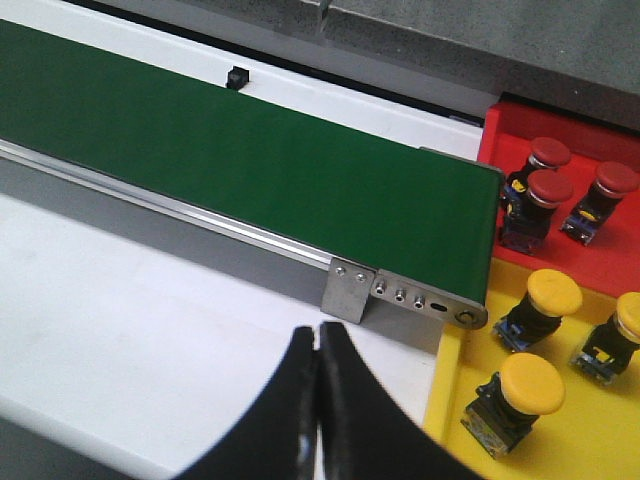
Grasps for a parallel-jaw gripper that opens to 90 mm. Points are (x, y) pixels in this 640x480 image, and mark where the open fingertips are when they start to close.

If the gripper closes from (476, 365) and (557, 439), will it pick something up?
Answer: Yes

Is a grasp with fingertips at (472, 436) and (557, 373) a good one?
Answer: Yes

